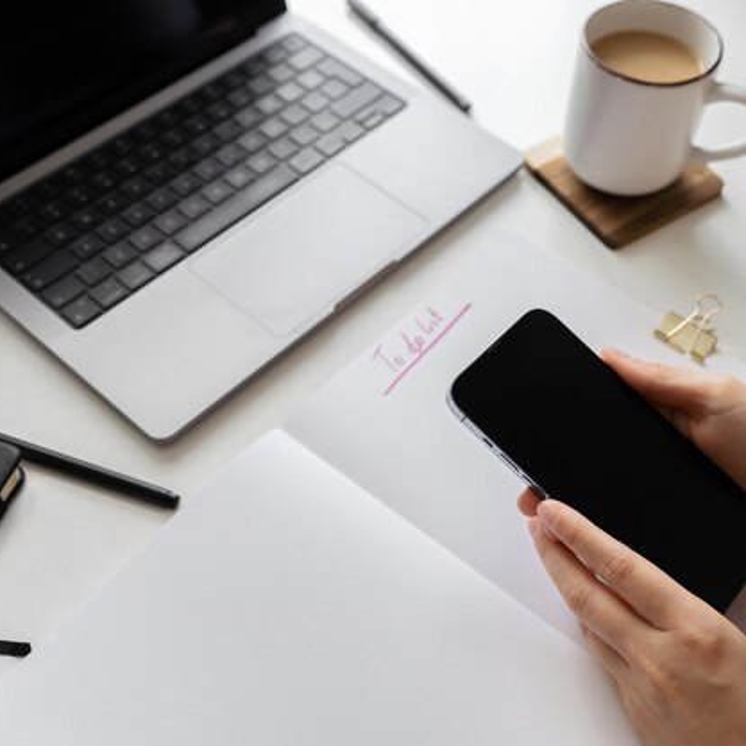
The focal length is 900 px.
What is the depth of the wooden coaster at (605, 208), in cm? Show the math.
Opposite edges: (525, 161), (721, 196)
Real size ≈ 15.6 cm
Apparent size = √((721 - 525)² + (196 - 161)²) = 199 px
Depth = focal length × real size / apparent size = 900 × 15.6 / 199 = 70.6 cm
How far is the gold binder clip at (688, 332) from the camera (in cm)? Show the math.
Opposite edges: (700, 294), (700, 363)
Real size ≈ 4.8 cm
Apparent size = 363 - 294 = 69 px
Depth = focal length × real size / apparent size = 900 × 4.8 / 69 = 62.6 cm
